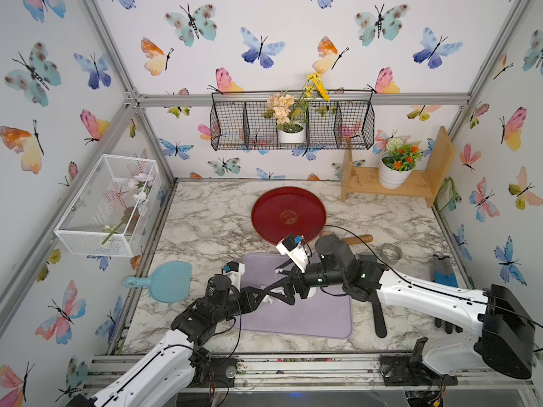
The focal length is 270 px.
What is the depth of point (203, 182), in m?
1.242
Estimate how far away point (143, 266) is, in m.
1.017
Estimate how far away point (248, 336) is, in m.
0.818
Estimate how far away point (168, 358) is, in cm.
52.9
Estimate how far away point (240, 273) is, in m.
0.774
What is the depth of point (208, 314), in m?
0.637
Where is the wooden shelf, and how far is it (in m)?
(365, 181), 1.130 m
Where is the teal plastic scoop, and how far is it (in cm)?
(169, 281), 92.6 cm
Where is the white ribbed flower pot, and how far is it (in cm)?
(389, 179), 105.9 cm
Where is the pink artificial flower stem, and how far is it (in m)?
(141, 200), 0.720 m
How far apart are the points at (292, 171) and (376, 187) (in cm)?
37.3
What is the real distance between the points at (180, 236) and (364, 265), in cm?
72.8
